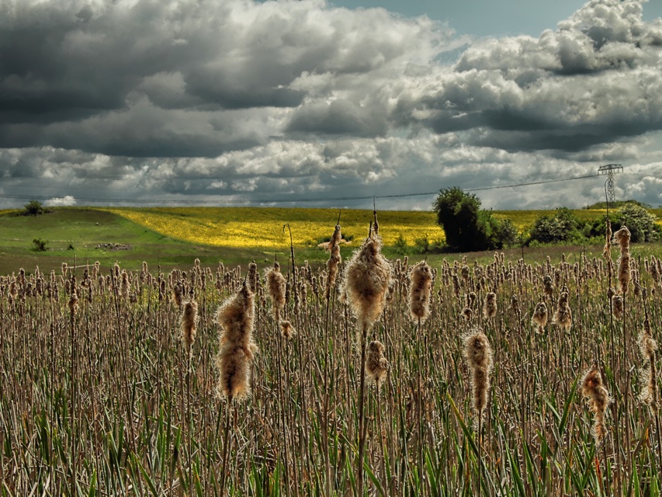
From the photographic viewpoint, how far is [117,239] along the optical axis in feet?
143

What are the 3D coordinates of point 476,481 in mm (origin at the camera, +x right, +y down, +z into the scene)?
(695, 1107, 2921)

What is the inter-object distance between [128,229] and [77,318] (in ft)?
141

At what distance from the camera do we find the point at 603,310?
8767mm

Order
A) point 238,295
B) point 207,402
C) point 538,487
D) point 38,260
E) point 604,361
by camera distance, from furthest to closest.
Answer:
point 38,260 → point 604,361 → point 207,402 → point 538,487 → point 238,295

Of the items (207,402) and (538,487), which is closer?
(538,487)

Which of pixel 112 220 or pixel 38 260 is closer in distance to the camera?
pixel 38 260

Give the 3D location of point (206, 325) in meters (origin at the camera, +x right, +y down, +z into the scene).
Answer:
(-1.64, 1.01, 8.10)

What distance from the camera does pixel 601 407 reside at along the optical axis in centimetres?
296

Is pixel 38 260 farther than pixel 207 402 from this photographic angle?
Yes

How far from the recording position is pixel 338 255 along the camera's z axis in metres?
4.09

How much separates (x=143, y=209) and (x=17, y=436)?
71783 millimetres

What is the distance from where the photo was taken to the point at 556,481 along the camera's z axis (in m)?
3.26

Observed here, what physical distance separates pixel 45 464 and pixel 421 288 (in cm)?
262

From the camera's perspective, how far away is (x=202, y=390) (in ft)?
18.7

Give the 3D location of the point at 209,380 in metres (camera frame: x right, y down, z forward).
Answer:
(-1.12, 1.23, 5.73)

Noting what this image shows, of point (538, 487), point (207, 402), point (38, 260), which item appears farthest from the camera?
point (38, 260)

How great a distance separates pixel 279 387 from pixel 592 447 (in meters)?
2.49

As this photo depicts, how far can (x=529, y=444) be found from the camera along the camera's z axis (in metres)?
4.05

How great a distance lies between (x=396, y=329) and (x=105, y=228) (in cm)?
4568

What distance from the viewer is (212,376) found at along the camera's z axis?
5.89 meters

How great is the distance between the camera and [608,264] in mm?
3768

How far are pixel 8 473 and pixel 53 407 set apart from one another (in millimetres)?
1141
